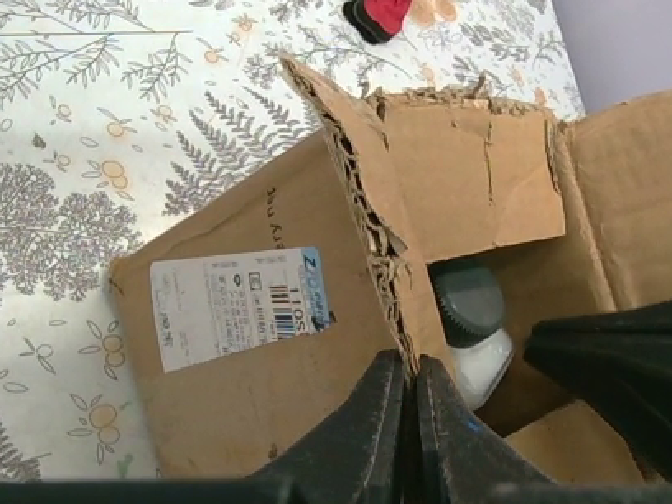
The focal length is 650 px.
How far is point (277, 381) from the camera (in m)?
0.221
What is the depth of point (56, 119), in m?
0.335
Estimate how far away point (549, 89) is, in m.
0.692
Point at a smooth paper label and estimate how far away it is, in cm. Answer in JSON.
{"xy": [226, 303], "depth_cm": 23.7}
